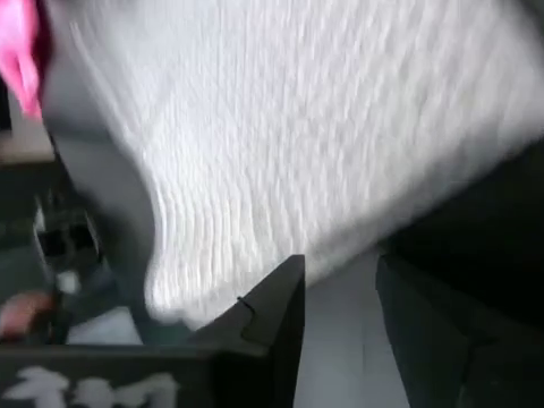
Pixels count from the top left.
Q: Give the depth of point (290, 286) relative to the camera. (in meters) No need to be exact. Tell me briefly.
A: 0.08 meters or so.
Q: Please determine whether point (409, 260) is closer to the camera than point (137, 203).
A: yes
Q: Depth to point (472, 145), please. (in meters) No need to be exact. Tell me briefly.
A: Estimated at 0.08 meters.
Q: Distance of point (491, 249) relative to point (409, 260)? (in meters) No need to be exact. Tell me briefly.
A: 0.02 meters or so.
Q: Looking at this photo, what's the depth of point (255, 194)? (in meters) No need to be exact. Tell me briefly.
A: That's 0.15 meters.
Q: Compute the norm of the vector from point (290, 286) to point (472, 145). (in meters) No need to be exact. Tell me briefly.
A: approx 0.05 meters
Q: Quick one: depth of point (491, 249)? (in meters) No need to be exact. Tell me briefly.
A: About 0.08 meters from the camera.
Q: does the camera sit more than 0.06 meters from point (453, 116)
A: yes
